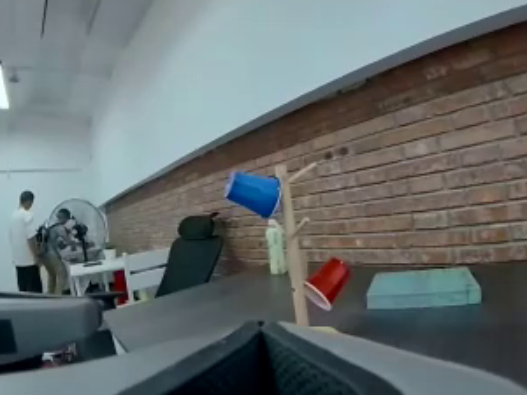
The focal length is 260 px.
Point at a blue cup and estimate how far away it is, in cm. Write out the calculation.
Location: (255, 193)
Endpoints: (225, 189), (277, 198)
Size in the image = √((277 − 225)² + (198 − 189)²) = 53 px
True size ≈ 8.3 cm
Depth = focal length × true size / size in the image = 260 × 8.3 / 53 = 40.7 cm
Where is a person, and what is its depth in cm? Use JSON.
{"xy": [23, 236], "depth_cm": 256.3}
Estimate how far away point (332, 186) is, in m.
1.04
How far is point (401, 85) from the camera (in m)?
0.81
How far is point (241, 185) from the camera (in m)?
0.41
